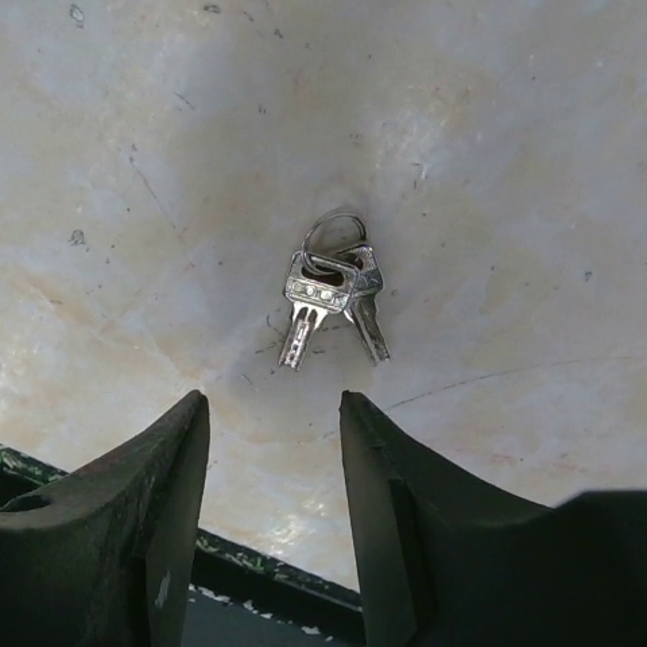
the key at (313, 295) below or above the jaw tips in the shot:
above
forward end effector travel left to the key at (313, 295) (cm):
2.2
